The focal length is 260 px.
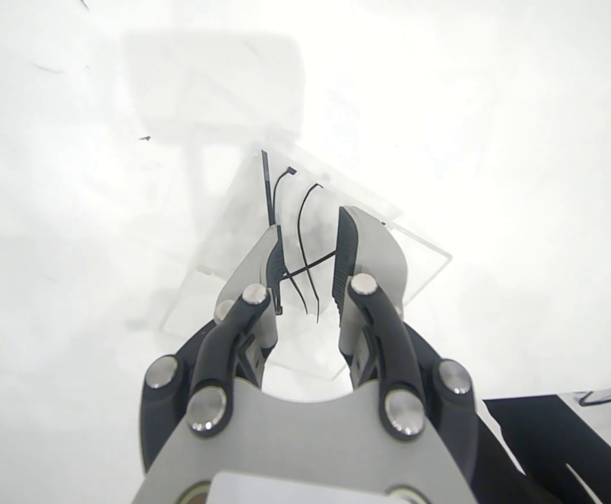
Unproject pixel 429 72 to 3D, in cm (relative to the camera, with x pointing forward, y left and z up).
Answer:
(10.5, -5.4, 7.9)

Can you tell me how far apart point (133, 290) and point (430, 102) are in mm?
189

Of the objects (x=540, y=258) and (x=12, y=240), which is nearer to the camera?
(x=12, y=240)

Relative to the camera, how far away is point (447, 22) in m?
0.095

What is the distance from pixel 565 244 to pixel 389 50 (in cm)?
17.2

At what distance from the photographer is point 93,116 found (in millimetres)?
104

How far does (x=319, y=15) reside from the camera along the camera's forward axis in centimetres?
9.1

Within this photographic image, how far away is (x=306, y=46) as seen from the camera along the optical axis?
3.78 inches

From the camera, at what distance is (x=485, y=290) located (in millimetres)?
186

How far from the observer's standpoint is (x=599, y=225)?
0.162 meters

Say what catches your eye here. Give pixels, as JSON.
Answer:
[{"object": "clear sheet", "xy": [413, 254]}, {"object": "zip ties", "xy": [266, 183]}]

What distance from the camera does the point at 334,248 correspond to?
0.153 m

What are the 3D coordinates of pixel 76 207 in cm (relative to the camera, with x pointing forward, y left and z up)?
(12.5, 11.1, 2.3)

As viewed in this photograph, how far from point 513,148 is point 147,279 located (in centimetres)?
21.3

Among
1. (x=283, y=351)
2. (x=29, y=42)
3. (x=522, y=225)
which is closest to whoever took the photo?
(x=29, y=42)

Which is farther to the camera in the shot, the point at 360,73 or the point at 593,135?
the point at 593,135

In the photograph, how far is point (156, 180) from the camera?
0.399 feet

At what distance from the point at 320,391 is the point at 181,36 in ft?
0.835
